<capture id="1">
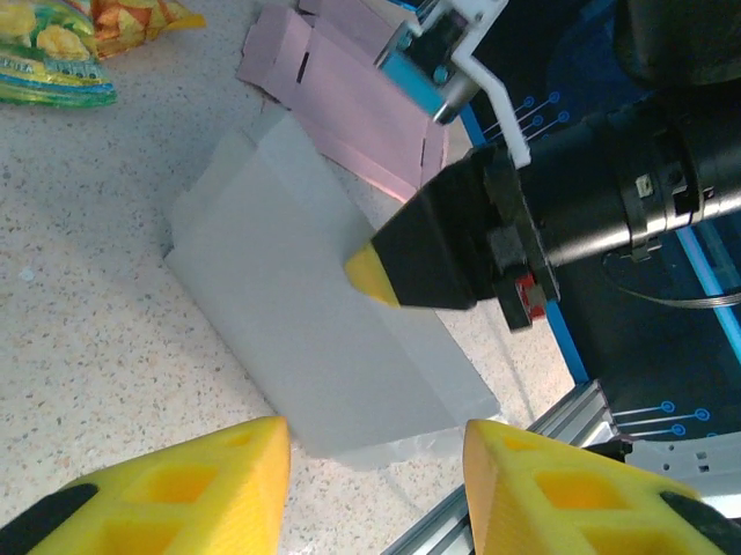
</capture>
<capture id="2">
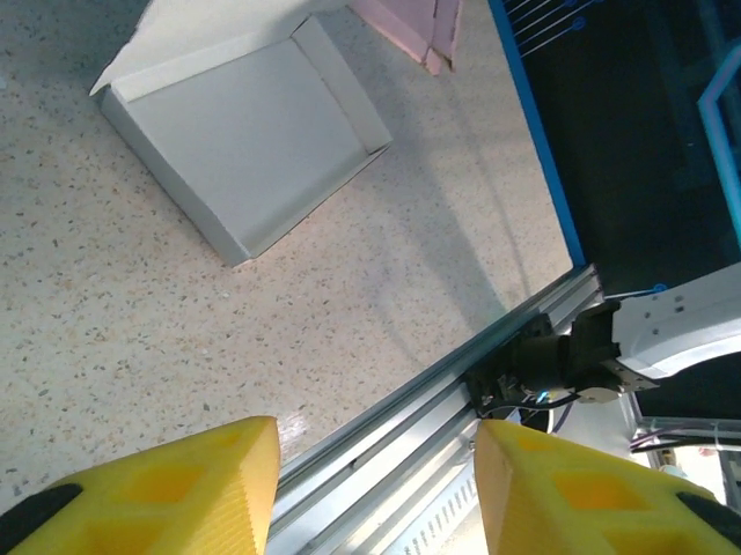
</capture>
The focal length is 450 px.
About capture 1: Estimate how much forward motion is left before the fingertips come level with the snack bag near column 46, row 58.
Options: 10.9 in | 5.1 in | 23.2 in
10.9 in
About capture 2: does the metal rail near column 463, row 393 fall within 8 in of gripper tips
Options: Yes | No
No
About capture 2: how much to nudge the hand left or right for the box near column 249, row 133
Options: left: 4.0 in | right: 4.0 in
left: 4.0 in
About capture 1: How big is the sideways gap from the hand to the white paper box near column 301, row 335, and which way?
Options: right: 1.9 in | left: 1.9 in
left: 1.9 in
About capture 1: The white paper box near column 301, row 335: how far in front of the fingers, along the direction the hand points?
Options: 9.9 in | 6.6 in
6.6 in
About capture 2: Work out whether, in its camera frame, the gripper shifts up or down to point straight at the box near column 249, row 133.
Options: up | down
up
